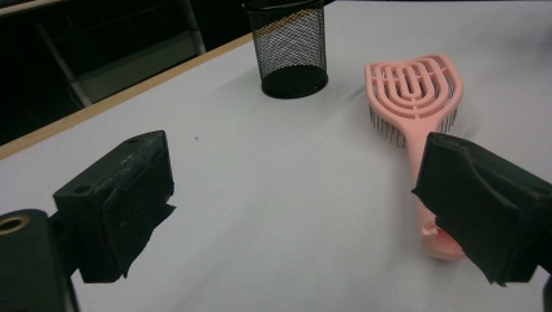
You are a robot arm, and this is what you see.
The camera sees the point at (214, 147) at a depth of 27.4 centimeters.
Looking at the point at (266, 82) and the point at (202, 209), the camera sits closer to the point at (202, 209).
Seen from the camera, of the point at (236, 298) and the point at (165, 122) the further one is the point at (165, 122).
Between the point at (421, 53) and the point at (181, 178), the greater distance from the camera belongs to the point at (421, 53).
Straight-line distance, the point at (165, 122) to the point at (421, 53): 34.0 centimeters.
The point at (214, 147) and the point at (181, 178) sit about 4.6 centimeters from each other.
The real-world distance between the point at (236, 298) and the point at (202, 209) is approximately 7.6 centimeters.
